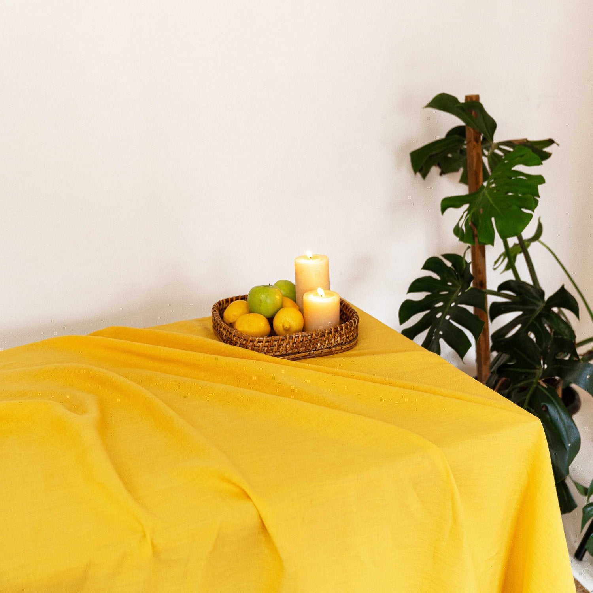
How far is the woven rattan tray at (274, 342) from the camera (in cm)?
112.3
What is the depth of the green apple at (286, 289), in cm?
125.5
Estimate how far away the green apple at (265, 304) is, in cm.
117.4
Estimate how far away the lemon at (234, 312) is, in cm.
121.3
